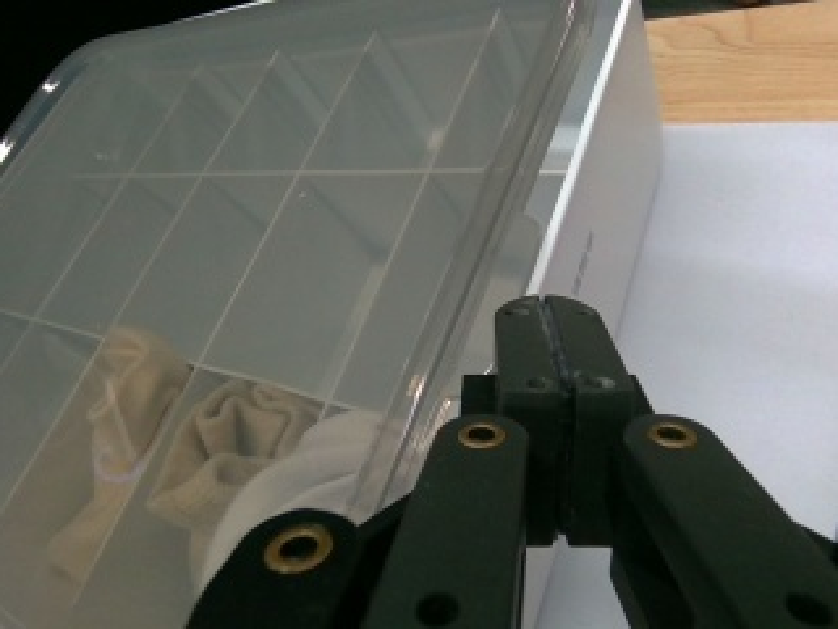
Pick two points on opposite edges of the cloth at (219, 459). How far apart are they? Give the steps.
True size ≈ 4.5 cm
Endpoints: (171, 523), (275, 388)
Size in the image = √((275 - 171)² + (523 - 388)²) = 170 px
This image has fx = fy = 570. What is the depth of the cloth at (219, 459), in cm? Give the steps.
Depth = focal length · true size / size in the image = 570 · 4.5 / 170 = 15.1 cm
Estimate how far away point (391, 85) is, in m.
0.223
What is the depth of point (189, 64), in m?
0.299
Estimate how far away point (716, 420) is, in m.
0.169
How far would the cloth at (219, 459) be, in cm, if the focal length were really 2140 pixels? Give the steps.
Depth = focal length · true size / size in the image = 2140 · 4.5 / 170 = 56.6 cm
